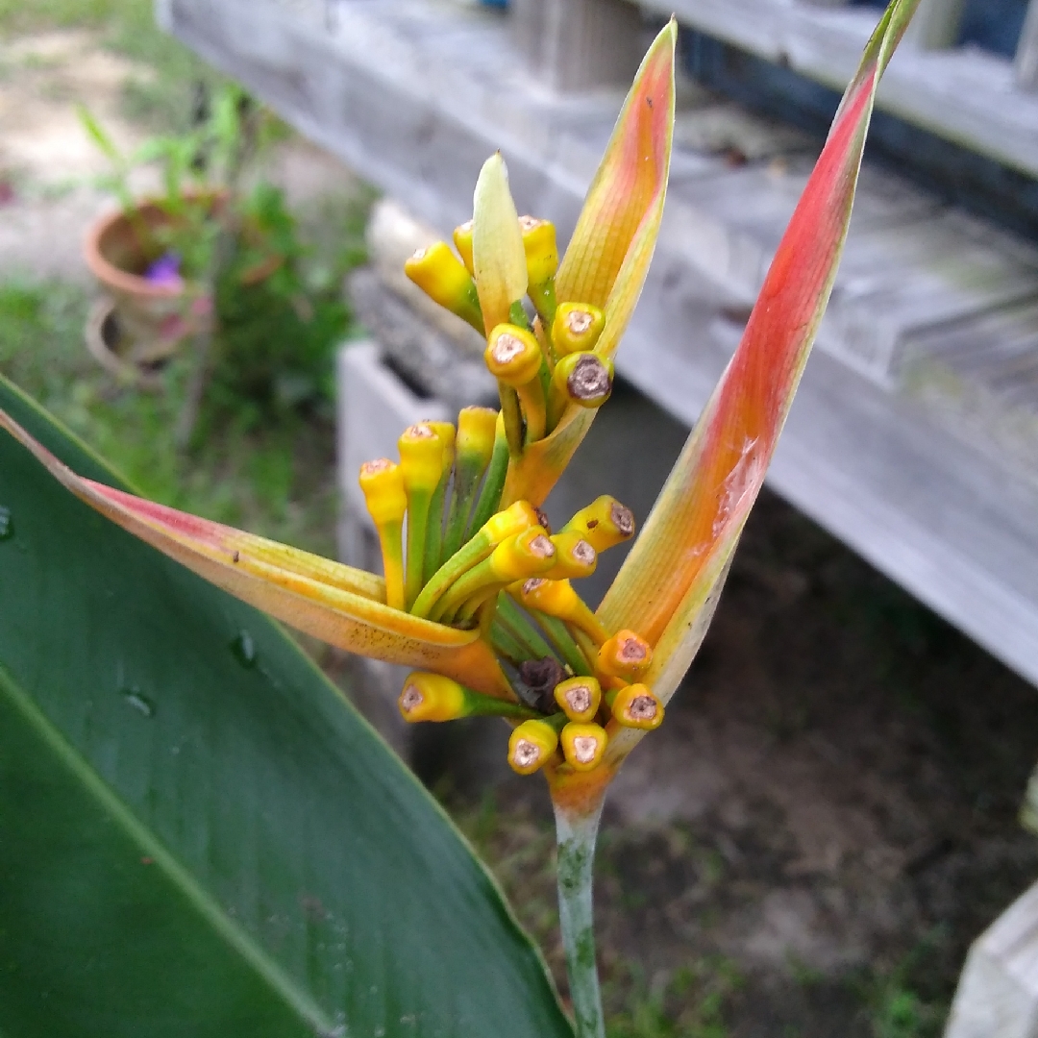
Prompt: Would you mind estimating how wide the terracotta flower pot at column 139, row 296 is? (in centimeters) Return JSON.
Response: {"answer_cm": 24.4}

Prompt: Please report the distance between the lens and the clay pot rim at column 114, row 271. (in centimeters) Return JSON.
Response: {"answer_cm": 251.4}

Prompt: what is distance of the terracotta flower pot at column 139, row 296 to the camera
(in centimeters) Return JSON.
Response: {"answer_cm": 248.5}

